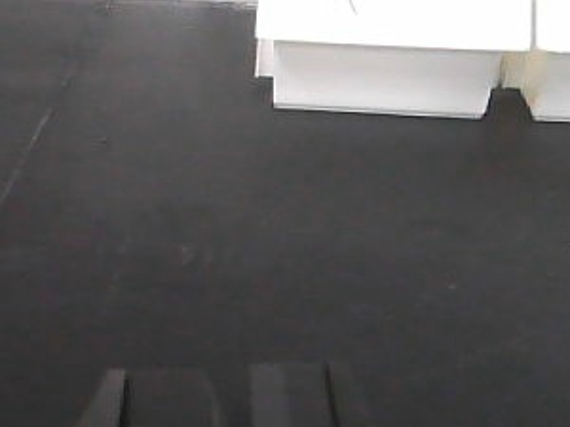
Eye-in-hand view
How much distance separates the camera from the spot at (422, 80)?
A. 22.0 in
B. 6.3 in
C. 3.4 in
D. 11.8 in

A.

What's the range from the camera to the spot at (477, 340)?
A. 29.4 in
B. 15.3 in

B.

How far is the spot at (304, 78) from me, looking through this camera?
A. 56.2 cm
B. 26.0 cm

A.

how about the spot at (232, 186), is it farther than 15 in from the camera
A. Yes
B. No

A.

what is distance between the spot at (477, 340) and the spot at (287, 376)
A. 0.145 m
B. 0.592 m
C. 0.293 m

C.

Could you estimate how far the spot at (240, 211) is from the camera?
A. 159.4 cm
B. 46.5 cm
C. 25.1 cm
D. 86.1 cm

B.

